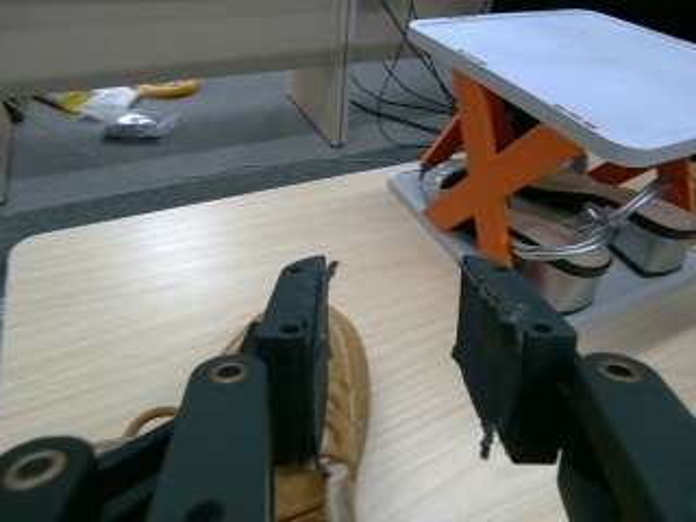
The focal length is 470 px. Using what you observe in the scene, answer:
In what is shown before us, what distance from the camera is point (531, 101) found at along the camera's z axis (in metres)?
0.317

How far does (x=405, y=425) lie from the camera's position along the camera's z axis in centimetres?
31.6

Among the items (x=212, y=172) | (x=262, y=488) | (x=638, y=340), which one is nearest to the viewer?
(x=262, y=488)

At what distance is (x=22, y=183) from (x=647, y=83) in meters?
1.835

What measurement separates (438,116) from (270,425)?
223.8 cm

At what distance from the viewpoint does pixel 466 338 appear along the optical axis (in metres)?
0.101

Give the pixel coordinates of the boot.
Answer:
[342,392]

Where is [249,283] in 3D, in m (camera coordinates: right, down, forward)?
(-0.085, 0.020, 0.407)

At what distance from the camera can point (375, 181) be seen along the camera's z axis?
0.546 m

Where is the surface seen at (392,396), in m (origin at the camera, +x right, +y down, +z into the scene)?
(0.032, 0.096, 0.333)

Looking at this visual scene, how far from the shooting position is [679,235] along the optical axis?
1.314 feet

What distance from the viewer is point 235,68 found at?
61.53 inches

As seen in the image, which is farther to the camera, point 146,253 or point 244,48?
point 244,48

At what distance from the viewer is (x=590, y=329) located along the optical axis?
15.42 inches

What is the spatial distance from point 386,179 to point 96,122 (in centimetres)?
183.6

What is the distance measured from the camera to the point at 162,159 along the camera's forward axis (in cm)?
176.4

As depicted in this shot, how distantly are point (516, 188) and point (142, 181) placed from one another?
61.56 inches

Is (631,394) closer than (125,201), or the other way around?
(631,394)
